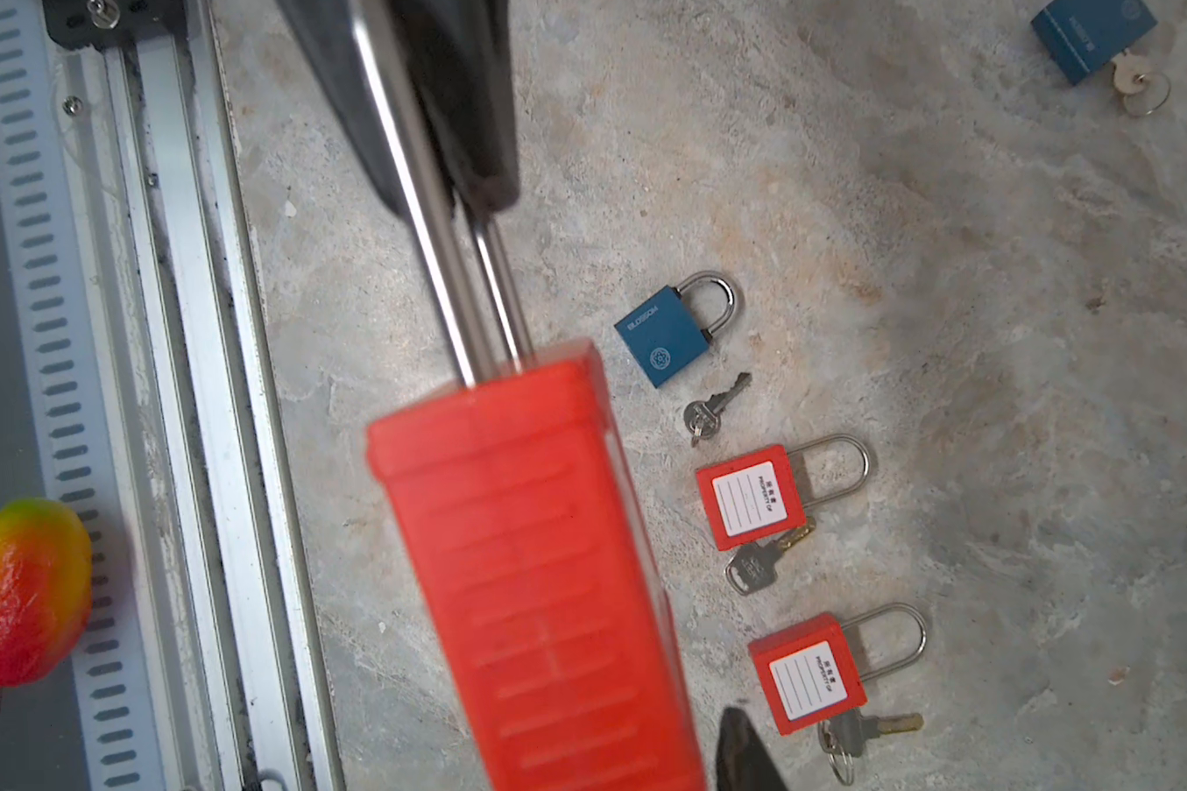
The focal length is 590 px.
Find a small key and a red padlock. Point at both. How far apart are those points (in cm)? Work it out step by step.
Small key: pixel (703, 412), depth ≈ 31.0 cm
Red padlock: pixel (757, 504), depth ≈ 29.0 cm
Difference across the image ≈ 4.8 cm
Depth difference = 31.0 - 29.0 = 2.0 cm
Distance = sqrt(difference across the image^2 + depth difference^2) = sqrt(4.8^2 + 2.0^2) = 5.2 cm
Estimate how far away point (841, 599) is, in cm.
30.7
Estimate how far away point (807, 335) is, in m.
0.311
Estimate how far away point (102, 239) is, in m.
0.324
